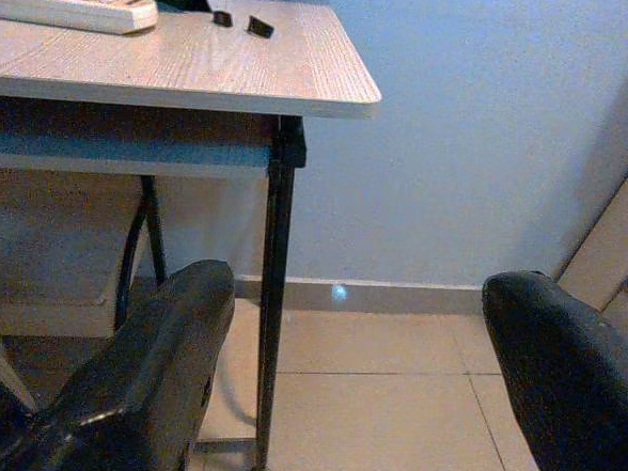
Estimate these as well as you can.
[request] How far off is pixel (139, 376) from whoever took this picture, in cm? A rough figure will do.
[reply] 6 cm.
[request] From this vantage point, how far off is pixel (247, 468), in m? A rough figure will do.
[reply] 0.87 m.
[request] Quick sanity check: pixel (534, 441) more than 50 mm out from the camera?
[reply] Yes.
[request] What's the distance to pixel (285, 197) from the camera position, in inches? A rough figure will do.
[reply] 18 in.
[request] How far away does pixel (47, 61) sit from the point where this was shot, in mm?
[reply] 381 mm.
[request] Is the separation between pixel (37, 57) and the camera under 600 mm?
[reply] Yes.
